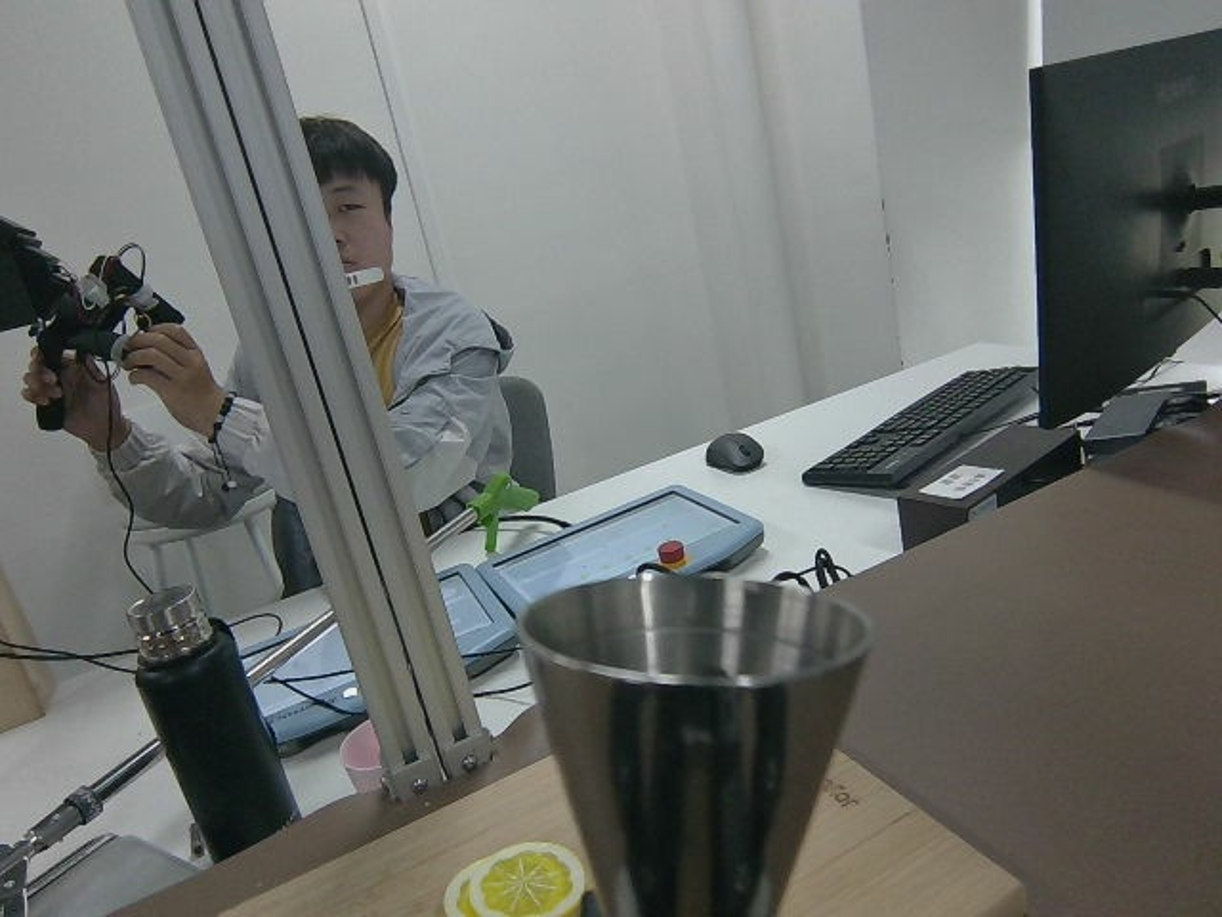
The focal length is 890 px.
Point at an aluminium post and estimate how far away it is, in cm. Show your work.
Location: (304, 400)
Opposite edges: (261, 401), (370, 366)
Size in pixels = √((370 − 261)² + (401 − 366)²) = 114 px
Physical size ≈ 6.0 cm
Depth = focal length × physical size / size in pixels = 890 × 6.0 / 114 = 46.8 cm
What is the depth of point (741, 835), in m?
0.175
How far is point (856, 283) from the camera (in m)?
2.322
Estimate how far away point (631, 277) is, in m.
2.669
